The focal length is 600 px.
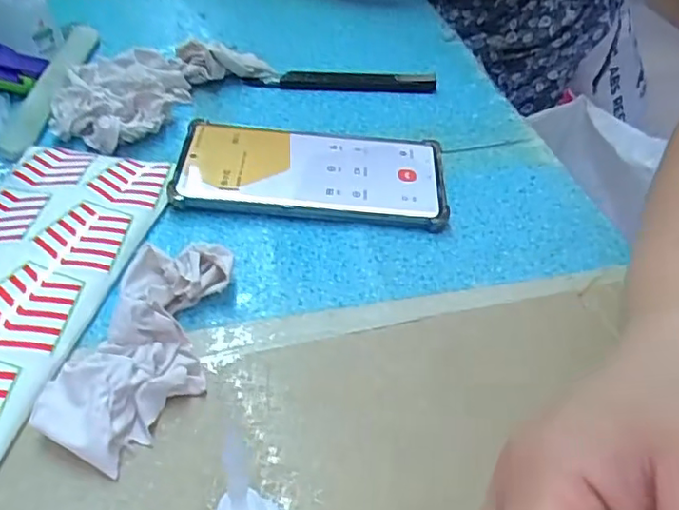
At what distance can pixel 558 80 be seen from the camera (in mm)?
741

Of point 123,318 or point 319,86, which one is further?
point 319,86

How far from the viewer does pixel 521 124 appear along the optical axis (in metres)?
0.456

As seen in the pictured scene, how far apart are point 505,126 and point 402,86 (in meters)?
0.087

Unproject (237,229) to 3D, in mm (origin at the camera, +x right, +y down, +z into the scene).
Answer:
(-61, -15, 358)

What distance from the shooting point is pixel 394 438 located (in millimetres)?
271

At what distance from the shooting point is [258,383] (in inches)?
11.09

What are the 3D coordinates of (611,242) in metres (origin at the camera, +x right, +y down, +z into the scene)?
(0.166, -0.008, 0.369)

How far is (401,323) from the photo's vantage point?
31.1 centimetres

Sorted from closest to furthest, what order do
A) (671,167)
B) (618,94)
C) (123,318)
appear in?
(123,318), (671,167), (618,94)

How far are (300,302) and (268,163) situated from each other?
11.0 centimetres

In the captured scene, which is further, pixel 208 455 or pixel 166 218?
pixel 166 218

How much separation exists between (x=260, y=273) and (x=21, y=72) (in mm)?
265

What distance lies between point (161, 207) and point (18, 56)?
213 millimetres

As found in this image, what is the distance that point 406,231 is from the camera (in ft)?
1.185

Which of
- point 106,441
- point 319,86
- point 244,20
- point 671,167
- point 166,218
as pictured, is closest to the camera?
point 106,441

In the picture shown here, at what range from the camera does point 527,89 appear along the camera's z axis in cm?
74.5

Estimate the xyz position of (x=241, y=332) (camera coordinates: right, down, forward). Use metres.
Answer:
(-0.049, 0.039, 0.303)

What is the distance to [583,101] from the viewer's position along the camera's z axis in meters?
0.758

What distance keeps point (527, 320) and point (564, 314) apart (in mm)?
21

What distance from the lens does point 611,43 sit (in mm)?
740

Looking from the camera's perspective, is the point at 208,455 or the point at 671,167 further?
the point at 671,167

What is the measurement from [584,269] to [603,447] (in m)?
0.213
